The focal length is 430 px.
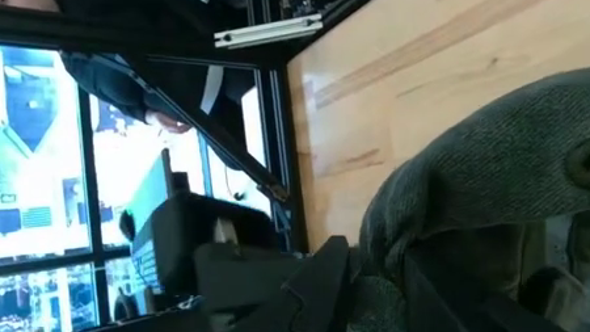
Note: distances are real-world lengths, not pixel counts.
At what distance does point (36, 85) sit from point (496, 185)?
11.537 feet

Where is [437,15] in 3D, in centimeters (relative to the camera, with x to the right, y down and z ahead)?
(14.1, -14.9, 41.0)

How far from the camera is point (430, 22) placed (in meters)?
0.419

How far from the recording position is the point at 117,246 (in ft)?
10.275

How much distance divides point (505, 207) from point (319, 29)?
1.736ft

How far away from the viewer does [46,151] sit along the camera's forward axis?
3.050 metres

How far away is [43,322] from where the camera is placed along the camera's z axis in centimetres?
289.0

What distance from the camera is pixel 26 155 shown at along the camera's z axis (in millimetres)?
3000

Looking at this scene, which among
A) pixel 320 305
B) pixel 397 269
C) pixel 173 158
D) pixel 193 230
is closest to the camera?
pixel 320 305

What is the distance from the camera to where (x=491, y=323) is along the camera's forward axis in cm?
5.9

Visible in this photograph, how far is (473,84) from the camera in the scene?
1.234ft

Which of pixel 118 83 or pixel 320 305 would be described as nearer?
pixel 320 305

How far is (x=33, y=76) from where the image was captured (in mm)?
3066

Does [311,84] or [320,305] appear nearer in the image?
[320,305]

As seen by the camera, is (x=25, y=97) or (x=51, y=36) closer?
(x=51, y=36)

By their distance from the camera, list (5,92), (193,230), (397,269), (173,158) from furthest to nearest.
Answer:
(5,92) → (173,158) → (193,230) → (397,269)

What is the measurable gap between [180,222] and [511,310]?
0.491 feet

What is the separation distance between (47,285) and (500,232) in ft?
11.098

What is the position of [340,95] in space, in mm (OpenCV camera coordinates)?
(61, -93, 557)

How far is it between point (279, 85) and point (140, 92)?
1045 millimetres

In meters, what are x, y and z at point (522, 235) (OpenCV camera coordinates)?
(0.060, 0.018, 0.105)

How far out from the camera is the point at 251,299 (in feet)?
0.532

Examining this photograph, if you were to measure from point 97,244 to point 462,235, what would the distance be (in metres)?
3.344
